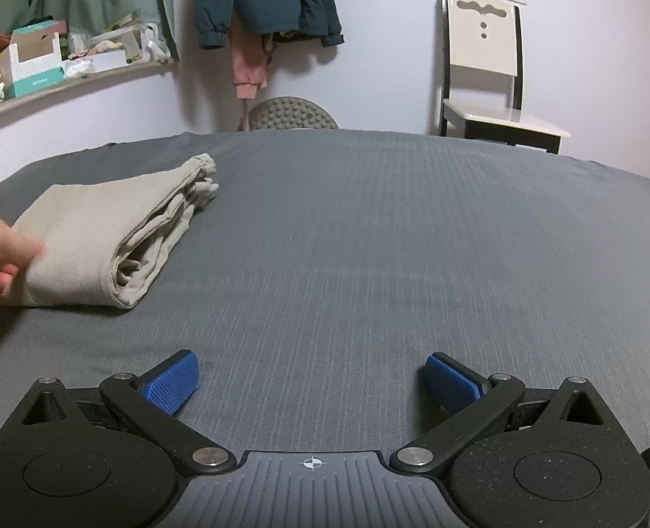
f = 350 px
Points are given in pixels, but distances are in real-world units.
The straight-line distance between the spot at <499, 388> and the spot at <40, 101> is 37.4 inches.
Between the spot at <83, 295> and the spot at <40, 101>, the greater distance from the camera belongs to the spot at <40, 101>.
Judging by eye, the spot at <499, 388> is 3.5 inches from the camera.
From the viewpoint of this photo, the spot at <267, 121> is 60.6 inches away.
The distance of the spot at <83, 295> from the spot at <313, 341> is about 6.1 inches.
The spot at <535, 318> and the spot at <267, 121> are 61.8 inches apart.
